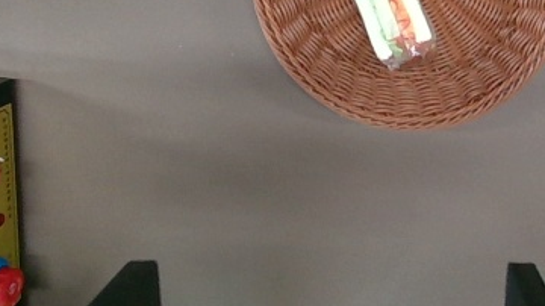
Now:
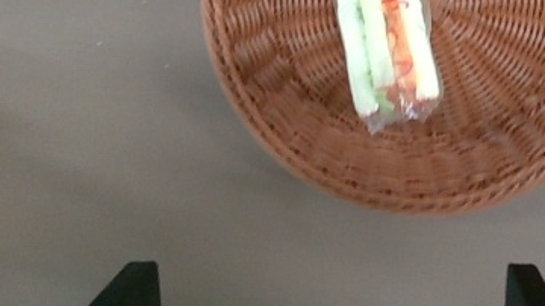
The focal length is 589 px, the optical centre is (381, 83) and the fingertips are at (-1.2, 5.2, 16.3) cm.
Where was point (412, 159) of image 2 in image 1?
[424, 90]
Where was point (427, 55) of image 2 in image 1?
[419, 12]
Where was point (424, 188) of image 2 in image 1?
[436, 108]
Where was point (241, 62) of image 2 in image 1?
[289, 41]
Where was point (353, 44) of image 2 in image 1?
[367, 13]
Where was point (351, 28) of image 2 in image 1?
[364, 2]
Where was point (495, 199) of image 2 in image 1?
[488, 107]
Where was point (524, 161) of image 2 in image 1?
[504, 76]
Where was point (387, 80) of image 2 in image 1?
[395, 34]
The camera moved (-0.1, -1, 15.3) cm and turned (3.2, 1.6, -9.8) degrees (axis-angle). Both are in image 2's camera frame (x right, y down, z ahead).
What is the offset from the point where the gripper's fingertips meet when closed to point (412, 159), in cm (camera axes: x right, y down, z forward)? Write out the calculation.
Match in image 1: (424, 90)
Lens distortion: small
Corrected for the turn = (424, 90) rotated by (-3.2, -1.6, 9.8) degrees = (403, 129)
Disparity in y = 129 - 159 = -30 px
Pixels from centre = 129 - 83 = 46 px
Depth = (focal length * move down - pixels from centre * move ahead) / disparity = (589 * (-1) - 46 * 15.3) / (-30) = (-589 - 703.8) / (-30) = -1292.8 / (-30) = 43.1 cm
Right of the camera = (x - centre x) * depth / focal length = (412 - 381) * 43.1 / 589 = 2.3 cm
Down from the camera = (y - centre y) * depth / focal length = (159 - 83) * 43.1 / 589 = 5.6 cm
From the fingertips = (right, down, depth) - fingertips = (2.3, 5.6, 43.1) - (-1.2, 5.2, 16.3) = (3.5, 0.4, 26.8) cm
Between the fingers? no
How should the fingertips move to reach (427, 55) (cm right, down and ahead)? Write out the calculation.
Match in image 1: (419, 12)
Lens distortion: small
Corrected for the turn = (419, 12) rotated by (-3.2, -1.6, 9.8) degrees = (411, 51)
Disparity in x = 411 - 427 = -16 px
Pixels from centre = 411 - 381 = 30 px
Depth = (focal length * move right - pixels from centre * move ahead) / disparity = (589 * (-0.1) - 30 * 15.3) / (-16) = (-58.9 - 459) / (-16) = -517.9 / (-16) = 32.4 cm
Right of the camera = (x - centre x) * depth / focal length = (427 - 381) * 32.4 / 589 = 2.5 cm
Down from the camera = (y - centre y) * depth / focal length = (55 - 83) * 32.4 / 589 = -1.5 cm
From the fingertips = (right, down, depth) - fingertips = (2.5, -1.5, 32.4) - (-1.2, 5.2, 16.3) = (3.7, -6.7, 16.1) cm
Between the fingers? no
